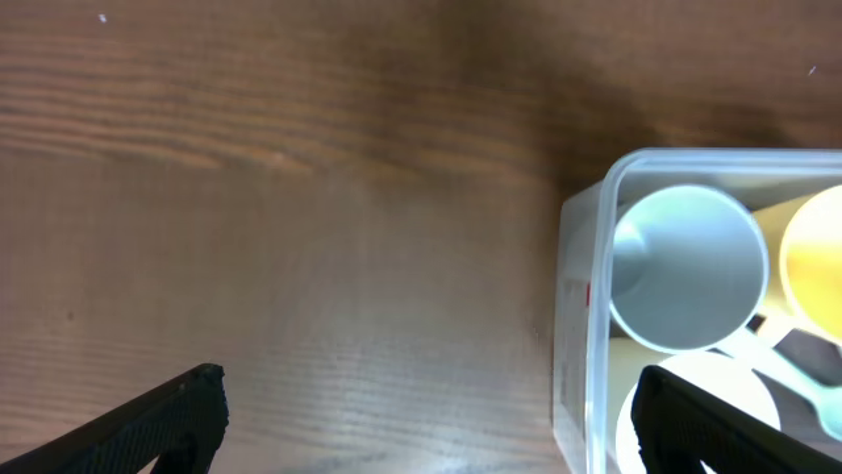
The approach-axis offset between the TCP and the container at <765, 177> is 114 mm.
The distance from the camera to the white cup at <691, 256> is 226 mm.
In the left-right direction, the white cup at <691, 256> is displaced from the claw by 139 mm to the right.
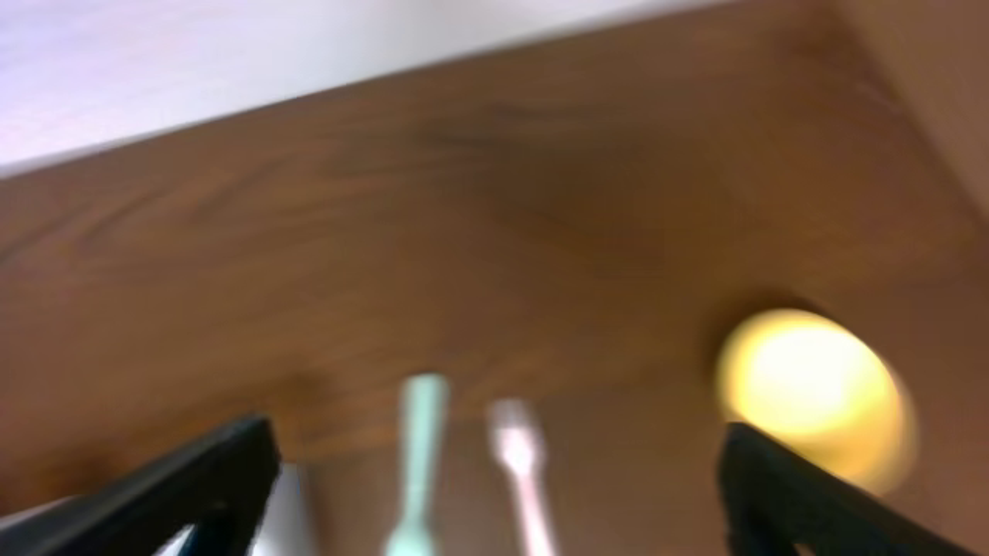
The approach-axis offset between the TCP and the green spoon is 230 mm.
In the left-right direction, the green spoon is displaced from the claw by 58 mm to the left.
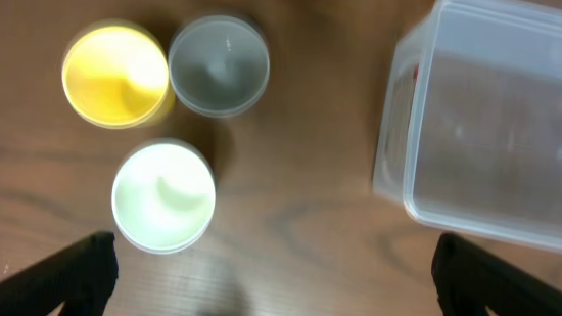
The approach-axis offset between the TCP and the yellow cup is 200 mm.
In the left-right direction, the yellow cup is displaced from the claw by 132 mm to the left.
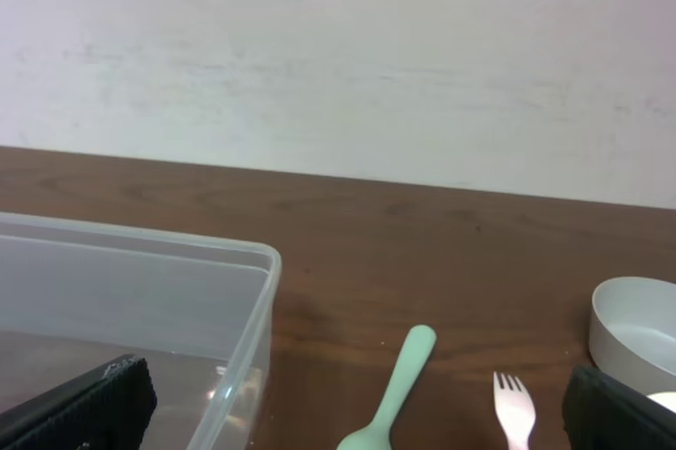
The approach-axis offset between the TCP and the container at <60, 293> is 190 mm.
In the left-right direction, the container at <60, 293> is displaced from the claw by 210 mm to the left.
